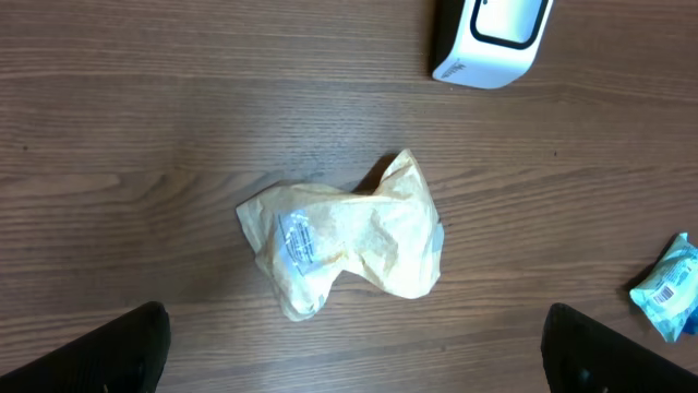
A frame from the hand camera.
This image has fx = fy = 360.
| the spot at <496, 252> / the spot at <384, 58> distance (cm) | 26 |
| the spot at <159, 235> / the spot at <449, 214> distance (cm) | 30 |
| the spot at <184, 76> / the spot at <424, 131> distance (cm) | 25 |
